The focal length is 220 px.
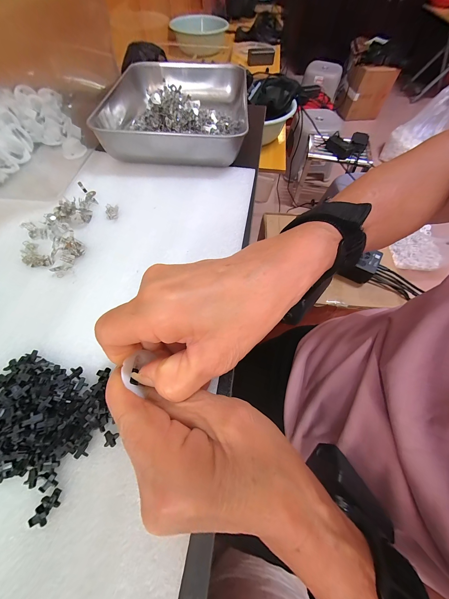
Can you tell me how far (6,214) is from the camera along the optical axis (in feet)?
0.83

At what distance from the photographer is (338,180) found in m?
1.04

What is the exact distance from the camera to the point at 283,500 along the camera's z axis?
0.11m

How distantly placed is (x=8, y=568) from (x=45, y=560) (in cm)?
1.9

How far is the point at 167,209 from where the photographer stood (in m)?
0.26

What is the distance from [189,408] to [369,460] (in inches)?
7.72

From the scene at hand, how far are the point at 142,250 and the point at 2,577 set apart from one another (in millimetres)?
242

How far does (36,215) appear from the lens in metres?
0.25

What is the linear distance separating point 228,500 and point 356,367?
0.21 meters

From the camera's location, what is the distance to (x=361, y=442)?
211mm

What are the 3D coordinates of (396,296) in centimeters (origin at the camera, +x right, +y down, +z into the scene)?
(41.1, -0.8, 52.5)

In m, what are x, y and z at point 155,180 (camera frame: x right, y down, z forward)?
(-0.091, -0.157, 0.288)

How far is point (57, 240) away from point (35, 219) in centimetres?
4.8

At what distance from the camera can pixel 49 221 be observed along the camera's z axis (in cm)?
24.4

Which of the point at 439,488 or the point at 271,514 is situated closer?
the point at 271,514

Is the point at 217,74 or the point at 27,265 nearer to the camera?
the point at 27,265

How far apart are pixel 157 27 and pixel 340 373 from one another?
184.0cm

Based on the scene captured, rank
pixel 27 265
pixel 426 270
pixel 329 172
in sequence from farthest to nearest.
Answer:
pixel 329 172 → pixel 426 270 → pixel 27 265

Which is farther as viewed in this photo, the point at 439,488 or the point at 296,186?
the point at 296,186

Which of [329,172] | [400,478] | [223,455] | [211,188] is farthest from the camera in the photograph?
[329,172]

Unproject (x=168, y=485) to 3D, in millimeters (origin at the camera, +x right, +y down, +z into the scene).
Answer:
(-24, 80, 95)

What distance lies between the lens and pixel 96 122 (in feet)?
0.94

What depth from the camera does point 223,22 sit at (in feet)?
3.90
